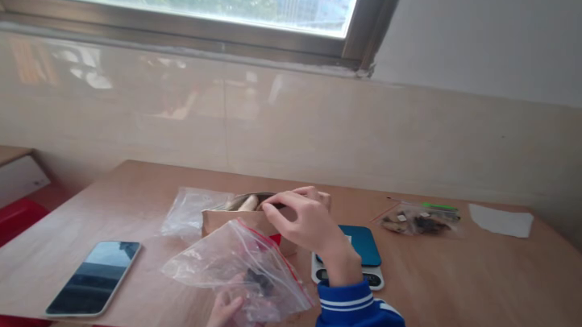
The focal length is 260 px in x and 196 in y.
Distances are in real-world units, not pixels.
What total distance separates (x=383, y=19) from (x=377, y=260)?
598 millimetres

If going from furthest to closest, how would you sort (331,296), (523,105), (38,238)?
(523,105) > (38,238) > (331,296)

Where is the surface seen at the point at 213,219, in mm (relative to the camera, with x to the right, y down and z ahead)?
(-99, 96, 317)

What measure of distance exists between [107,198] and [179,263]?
1.538 feet

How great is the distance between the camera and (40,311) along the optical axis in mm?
324

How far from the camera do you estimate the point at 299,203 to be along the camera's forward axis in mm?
299

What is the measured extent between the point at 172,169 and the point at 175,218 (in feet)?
1.038

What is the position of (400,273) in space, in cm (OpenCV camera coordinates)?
(21.7, 29.2, 47.2)

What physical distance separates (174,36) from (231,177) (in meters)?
0.435

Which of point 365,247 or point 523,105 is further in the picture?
point 523,105

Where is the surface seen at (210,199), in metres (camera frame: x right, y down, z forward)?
(-0.168, 0.103, 0.529)

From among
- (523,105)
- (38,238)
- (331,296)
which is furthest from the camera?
(523,105)

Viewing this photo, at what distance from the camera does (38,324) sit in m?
0.714

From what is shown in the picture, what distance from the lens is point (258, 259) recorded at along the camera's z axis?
0.259 meters

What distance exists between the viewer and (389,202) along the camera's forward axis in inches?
27.49

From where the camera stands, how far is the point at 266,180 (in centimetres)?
75.2

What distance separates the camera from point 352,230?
0.535 meters

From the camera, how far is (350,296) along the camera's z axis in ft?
0.828

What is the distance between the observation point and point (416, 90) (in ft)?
1.995

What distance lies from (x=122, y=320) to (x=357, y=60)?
2.397ft

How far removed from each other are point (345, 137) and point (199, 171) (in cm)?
43.6

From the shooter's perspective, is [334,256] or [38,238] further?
[38,238]
